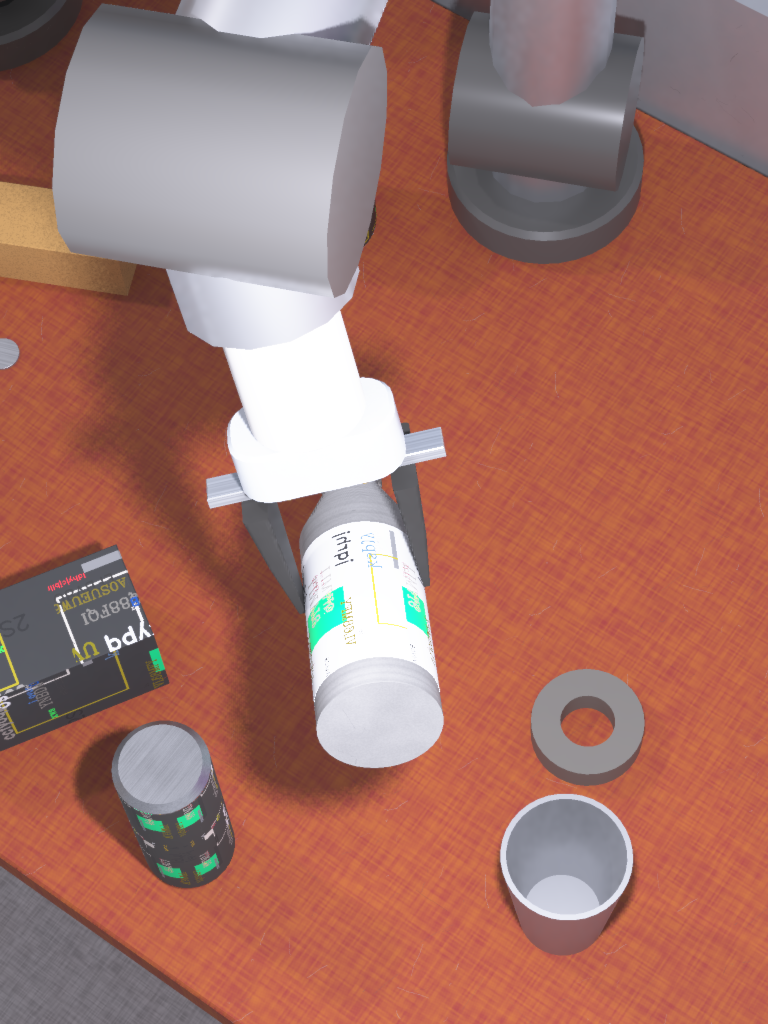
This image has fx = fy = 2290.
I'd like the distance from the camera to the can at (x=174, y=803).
It's roughly 120 cm from the lens.
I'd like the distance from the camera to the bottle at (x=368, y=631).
It's roughly 100 cm from the lens.
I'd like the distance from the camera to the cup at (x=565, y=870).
It's roughly 131 cm from the lens.
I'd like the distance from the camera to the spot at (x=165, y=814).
It's roughly 121 cm from the lens.
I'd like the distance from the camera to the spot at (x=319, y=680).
It's roughly 100 cm from the lens.
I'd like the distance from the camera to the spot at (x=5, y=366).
It's roughly 149 cm from the lens.
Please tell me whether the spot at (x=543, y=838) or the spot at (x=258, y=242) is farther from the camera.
The farther one is the spot at (x=543, y=838).
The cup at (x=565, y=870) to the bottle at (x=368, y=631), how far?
About 36 cm.
